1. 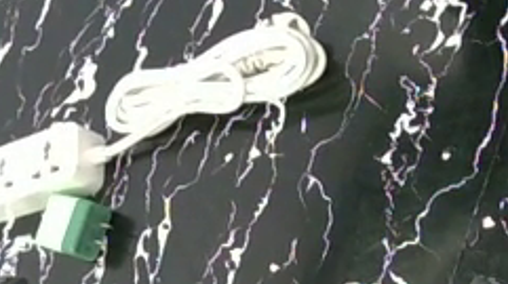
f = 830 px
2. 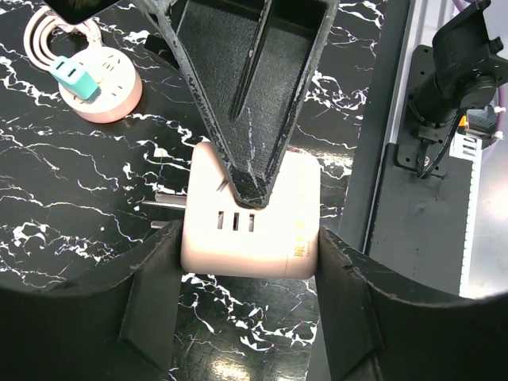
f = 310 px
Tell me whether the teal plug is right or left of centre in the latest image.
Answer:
left
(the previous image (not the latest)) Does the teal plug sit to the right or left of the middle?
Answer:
left
